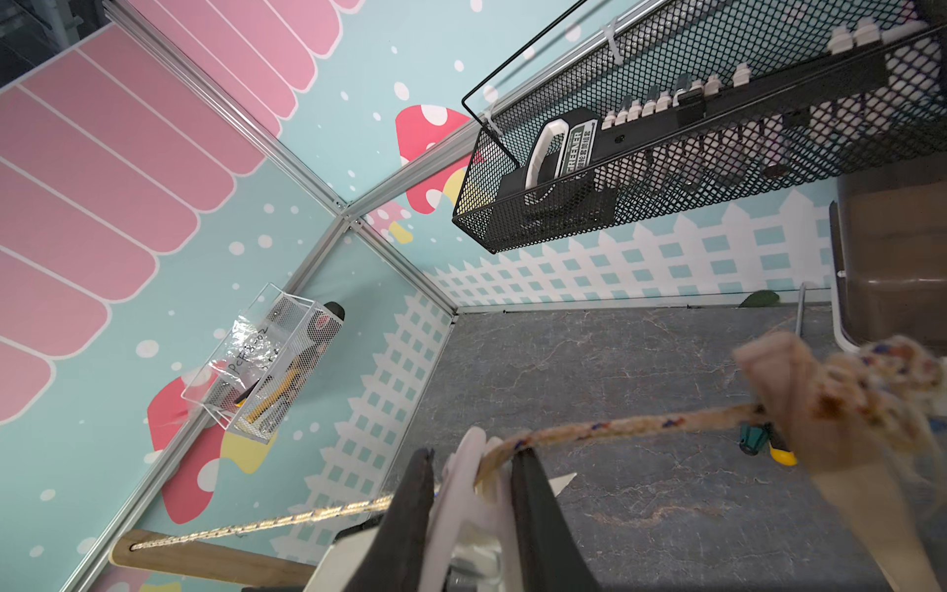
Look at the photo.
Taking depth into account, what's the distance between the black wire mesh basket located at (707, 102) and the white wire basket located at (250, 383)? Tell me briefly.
Somewhere around 31.0 inches.
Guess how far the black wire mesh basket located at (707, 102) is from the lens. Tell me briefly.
It's roughly 11.0 inches from the lens.
